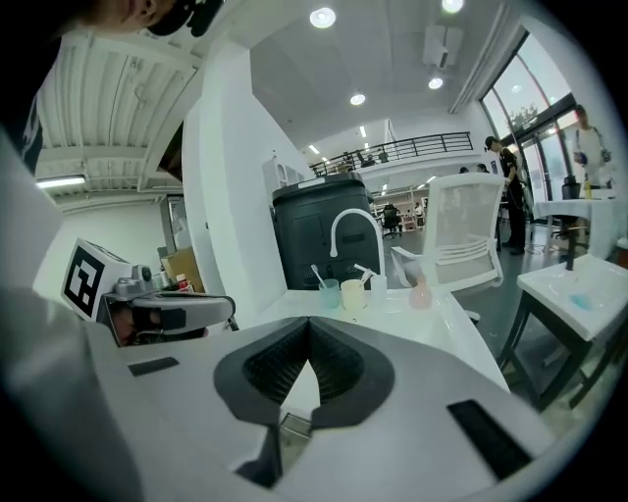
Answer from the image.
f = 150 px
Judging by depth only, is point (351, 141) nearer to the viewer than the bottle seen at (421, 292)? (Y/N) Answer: N.
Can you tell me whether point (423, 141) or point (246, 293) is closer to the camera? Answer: Point (246, 293).
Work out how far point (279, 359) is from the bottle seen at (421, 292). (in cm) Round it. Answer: 56 cm.
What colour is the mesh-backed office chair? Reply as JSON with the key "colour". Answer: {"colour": "white"}
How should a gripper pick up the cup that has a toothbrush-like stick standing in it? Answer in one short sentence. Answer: Grip the cup gently around its sides and keep it upright so the stick doesn't fall out.
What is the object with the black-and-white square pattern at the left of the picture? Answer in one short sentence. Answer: It is a white box-like object with a black-and-white marker pattern on its side.
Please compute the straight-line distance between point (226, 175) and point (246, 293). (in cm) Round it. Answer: 49 cm.
